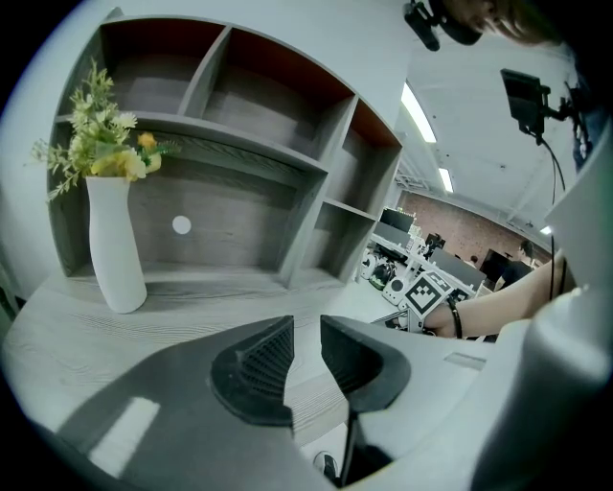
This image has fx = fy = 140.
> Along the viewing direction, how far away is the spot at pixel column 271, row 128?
0.308 m.
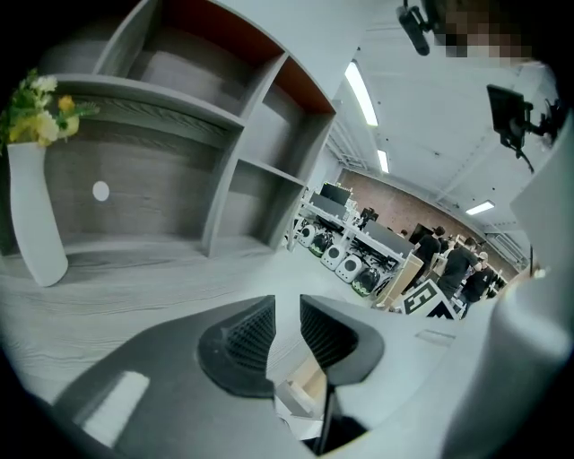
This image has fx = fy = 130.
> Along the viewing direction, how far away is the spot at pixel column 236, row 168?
0.390 m.
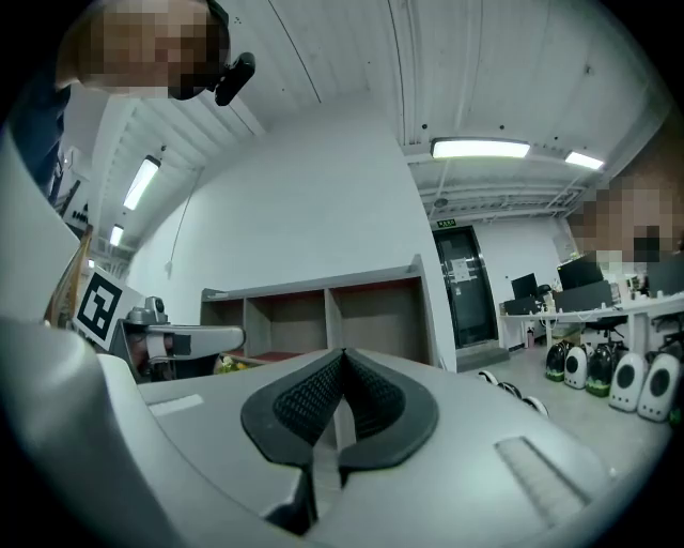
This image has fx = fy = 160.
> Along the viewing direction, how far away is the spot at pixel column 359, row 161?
0.694 m.
